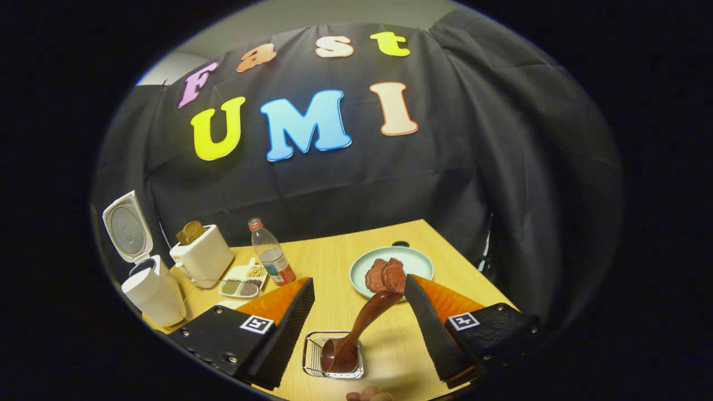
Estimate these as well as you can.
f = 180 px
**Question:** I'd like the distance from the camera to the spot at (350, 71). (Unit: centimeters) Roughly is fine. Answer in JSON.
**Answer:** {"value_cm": 59}

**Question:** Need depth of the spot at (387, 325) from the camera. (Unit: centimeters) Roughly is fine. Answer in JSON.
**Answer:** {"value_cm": 25}

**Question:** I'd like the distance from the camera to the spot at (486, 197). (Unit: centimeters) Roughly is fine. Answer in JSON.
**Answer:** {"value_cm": 66}

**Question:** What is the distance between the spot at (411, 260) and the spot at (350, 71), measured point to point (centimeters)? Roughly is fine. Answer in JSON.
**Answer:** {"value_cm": 86}

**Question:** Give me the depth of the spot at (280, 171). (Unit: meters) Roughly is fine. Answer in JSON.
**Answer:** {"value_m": 0.66}

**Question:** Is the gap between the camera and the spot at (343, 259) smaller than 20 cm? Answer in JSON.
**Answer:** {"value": false}

